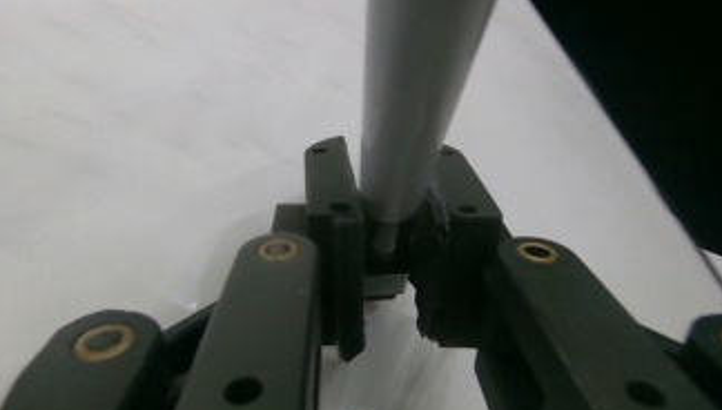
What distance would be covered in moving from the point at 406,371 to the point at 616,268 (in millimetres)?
101

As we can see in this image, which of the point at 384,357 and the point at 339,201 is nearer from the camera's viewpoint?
the point at 339,201

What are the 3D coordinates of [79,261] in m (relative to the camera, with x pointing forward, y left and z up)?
(0.091, 0.055, -0.011)

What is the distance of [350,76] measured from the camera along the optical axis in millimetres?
147

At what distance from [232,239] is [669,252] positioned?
0.177 metres

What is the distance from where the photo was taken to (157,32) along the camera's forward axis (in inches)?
4.73

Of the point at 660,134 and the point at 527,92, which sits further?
the point at 660,134

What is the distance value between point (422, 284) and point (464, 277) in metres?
0.011

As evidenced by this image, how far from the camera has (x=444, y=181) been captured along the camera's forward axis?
9.1cm

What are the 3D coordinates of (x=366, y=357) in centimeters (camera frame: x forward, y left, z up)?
(11.2, -0.1, -3.6)

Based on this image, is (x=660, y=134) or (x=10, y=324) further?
(x=660, y=134)

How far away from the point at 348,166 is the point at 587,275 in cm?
4.9

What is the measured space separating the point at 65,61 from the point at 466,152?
114 mm

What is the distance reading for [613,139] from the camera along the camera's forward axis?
210 millimetres

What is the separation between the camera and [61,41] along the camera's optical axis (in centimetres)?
10.7

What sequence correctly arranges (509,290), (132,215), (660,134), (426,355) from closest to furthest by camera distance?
(509,290)
(132,215)
(426,355)
(660,134)

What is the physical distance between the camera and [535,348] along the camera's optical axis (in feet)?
0.209

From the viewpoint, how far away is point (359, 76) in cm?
14.9

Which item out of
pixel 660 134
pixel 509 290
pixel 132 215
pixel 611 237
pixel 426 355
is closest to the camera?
pixel 509 290

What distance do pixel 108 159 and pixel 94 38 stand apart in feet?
0.102

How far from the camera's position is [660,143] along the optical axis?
310 millimetres

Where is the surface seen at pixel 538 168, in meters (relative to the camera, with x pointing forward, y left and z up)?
(0.176, -0.063, 0.013)

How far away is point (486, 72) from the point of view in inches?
7.23
